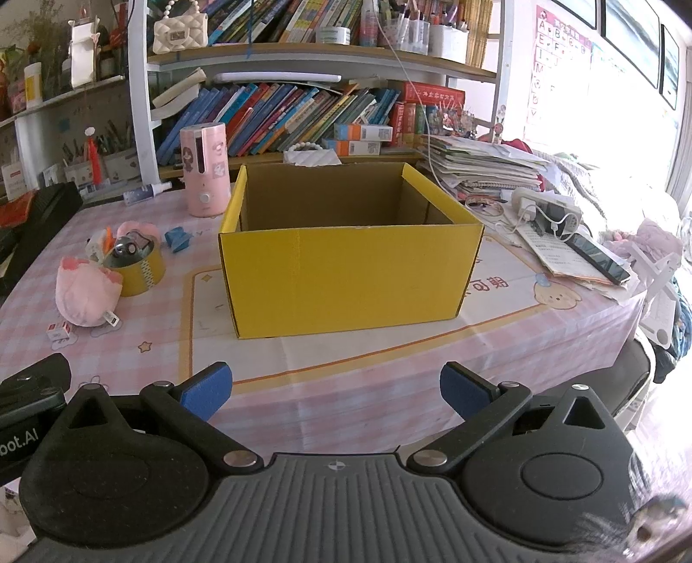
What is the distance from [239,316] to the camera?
0.982 feet

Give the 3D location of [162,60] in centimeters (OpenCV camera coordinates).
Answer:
(-38.1, -50.5, 51.2)

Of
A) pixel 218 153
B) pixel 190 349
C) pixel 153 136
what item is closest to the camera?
pixel 190 349

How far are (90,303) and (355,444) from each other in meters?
0.33

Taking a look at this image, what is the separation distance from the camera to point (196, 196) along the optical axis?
0.53m

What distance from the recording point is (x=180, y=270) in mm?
414

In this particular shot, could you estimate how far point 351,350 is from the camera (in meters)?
0.32

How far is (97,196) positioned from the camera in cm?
67.3

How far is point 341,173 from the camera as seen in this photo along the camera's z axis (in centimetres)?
45.0

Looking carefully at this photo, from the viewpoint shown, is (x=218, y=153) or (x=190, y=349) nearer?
(x=190, y=349)

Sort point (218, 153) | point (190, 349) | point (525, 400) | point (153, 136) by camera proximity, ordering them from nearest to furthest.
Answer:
1. point (525, 400)
2. point (190, 349)
3. point (218, 153)
4. point (153, 136)

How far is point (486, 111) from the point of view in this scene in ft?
3.19

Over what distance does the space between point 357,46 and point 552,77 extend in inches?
42.43

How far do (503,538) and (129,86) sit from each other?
2.699 ft

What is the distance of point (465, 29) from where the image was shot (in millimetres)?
603

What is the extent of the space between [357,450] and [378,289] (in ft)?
0.58

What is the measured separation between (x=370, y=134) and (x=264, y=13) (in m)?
0.43

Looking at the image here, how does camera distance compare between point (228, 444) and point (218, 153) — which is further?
point (218, 153)

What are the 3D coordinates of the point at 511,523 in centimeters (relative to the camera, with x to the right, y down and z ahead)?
(2.9, 3.8, 3.5)

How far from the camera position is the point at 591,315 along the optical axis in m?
0.37

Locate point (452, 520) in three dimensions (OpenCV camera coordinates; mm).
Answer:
(19, 37, 39)

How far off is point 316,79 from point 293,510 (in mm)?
859

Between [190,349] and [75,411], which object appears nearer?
[75,411]
